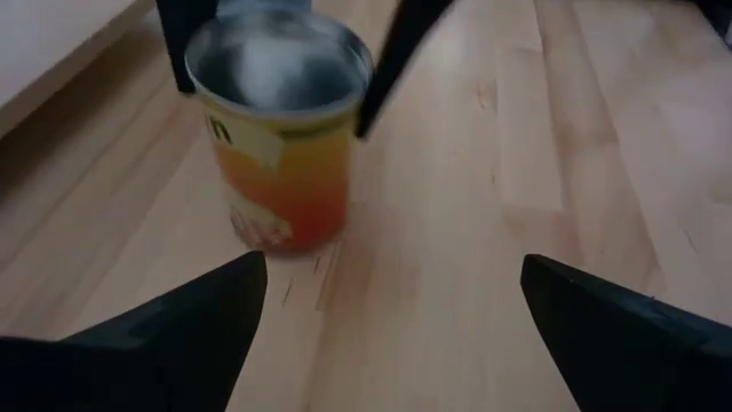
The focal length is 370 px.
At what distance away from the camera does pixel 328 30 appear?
0.465ft

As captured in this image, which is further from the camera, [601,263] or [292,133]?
[601,263]

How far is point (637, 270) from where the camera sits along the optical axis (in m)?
0.210

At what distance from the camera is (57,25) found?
9.28 inches

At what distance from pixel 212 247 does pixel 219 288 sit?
0.396 feet

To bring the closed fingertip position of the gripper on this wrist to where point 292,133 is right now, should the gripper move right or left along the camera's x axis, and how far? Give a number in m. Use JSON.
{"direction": "left", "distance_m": 0.036}

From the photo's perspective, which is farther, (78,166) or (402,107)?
(402,107)

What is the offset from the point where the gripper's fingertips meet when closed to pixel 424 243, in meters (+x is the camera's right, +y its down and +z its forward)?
(0.021, -0.001, 0.095)

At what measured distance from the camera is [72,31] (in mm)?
234

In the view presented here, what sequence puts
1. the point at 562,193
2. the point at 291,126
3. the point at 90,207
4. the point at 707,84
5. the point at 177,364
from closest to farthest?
the point at 177,364
the point at 291,126
the point at 90,207
the point at 562,193
the point at 707,84

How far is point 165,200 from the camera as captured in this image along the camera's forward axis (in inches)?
7.96

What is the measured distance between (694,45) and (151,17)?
0.525 metres

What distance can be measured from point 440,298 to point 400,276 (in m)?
0.023

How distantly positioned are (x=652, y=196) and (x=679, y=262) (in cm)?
5.1

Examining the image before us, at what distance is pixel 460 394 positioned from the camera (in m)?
0.161

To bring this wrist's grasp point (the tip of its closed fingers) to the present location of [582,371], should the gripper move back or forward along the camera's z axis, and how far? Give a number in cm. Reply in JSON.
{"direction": "back", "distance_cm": 2.6}

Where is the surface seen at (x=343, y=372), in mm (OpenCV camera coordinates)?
(-11, 71, 161)

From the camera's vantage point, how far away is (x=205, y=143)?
0.777 feet

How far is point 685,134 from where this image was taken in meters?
0.291

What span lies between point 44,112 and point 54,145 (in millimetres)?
37

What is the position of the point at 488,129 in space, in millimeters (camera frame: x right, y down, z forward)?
(89, -59, 271)

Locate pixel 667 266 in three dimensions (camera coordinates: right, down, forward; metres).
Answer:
(0.175, 0.033, 0.214)

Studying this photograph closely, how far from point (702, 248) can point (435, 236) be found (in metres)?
0.168

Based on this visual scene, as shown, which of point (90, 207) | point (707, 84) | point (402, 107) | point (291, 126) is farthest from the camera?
point (707, 84)

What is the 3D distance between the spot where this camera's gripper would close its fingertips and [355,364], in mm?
75

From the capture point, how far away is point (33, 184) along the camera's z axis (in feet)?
0.657
